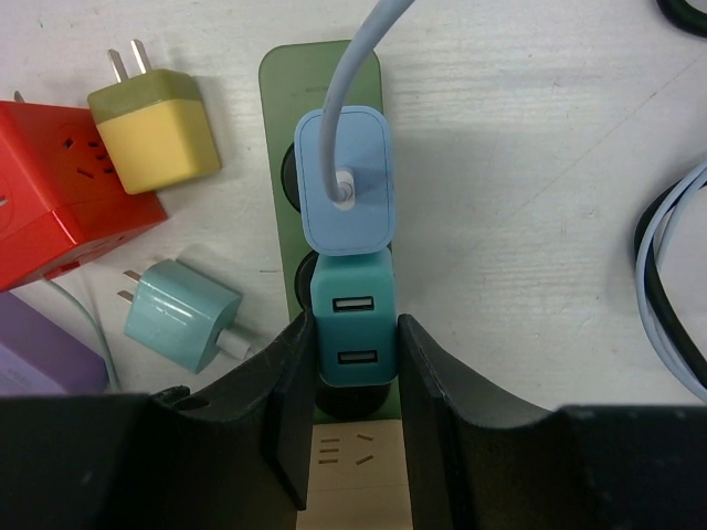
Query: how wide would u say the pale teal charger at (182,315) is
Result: Best guess: 43 mm.
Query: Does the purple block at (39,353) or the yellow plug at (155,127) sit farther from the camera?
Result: The purple block is the more distant one.
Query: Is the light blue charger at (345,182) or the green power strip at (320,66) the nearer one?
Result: the light blue charger
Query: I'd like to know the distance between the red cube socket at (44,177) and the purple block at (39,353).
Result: About 118 mm, straight-line.
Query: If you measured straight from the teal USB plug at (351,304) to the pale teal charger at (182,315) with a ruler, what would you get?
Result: I get 112 mm.
